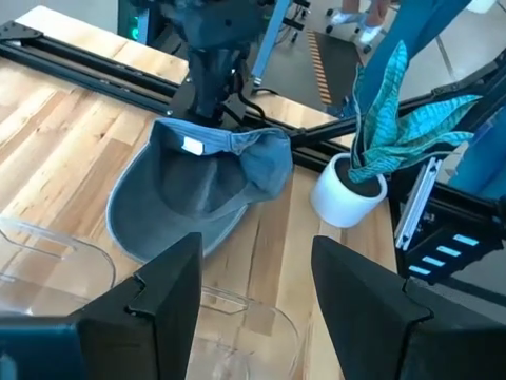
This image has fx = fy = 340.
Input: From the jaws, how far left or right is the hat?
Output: left 5.5cm
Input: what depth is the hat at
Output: 50.5cm
